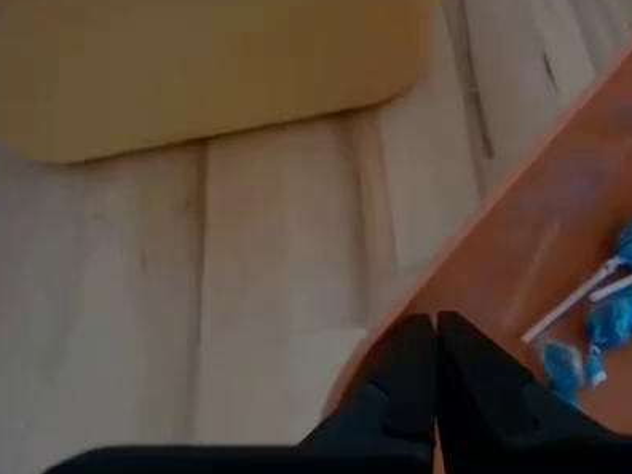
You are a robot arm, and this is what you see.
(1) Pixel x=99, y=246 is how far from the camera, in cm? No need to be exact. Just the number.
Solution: 28
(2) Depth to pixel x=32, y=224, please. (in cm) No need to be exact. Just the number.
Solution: 29
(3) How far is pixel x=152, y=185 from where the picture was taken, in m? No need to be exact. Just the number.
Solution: 0.29
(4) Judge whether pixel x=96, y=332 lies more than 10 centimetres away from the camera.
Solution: Yes
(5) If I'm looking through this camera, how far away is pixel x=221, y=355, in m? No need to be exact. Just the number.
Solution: 0.24
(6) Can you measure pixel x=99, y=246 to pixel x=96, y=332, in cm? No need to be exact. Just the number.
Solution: 5
